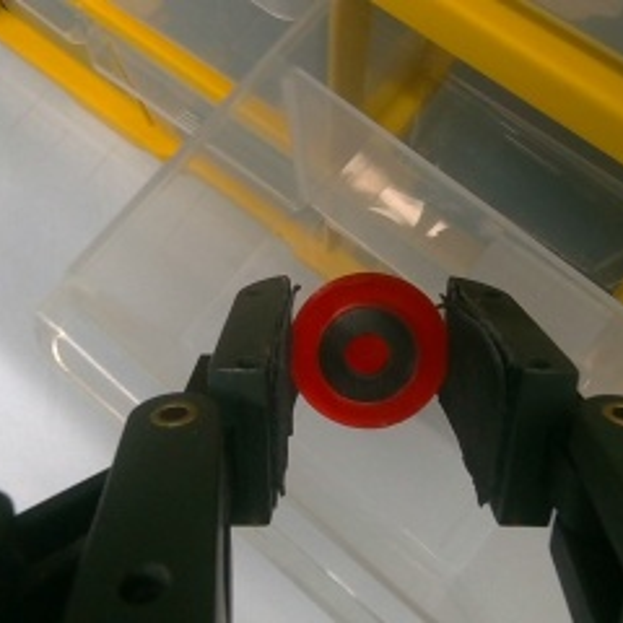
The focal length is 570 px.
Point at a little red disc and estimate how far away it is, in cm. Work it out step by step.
Location: (367, 323)
Edge pixels: (369, 273), (369, 427)
Span in pixels = 427 - 273 = 154 px
Physical span ≈ 2.4 cm
Depth = focal length * physical span / span in pixels = 570 * 2.4 / 154 = 8.9 cm
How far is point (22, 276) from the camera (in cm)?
31.4
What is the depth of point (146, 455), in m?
0.064
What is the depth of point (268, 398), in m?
0.077
